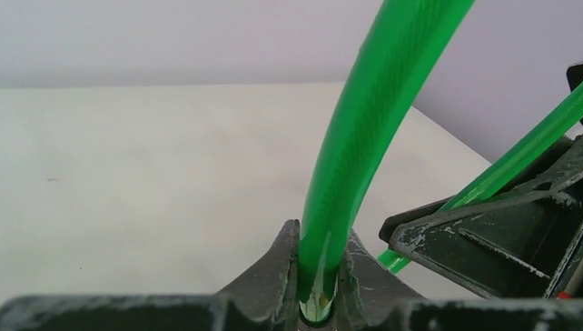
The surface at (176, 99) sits 58 cm from the camera.
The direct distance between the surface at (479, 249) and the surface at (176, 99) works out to 49 cm.
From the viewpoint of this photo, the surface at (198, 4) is 58 cm away.
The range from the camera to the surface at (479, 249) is 19 cm.
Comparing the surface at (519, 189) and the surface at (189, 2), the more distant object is the surface at (189, 2).
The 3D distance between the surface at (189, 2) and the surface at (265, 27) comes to 14 cm.
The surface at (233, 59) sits 66 cm from the camera.
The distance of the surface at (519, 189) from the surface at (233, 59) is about 55 cm.
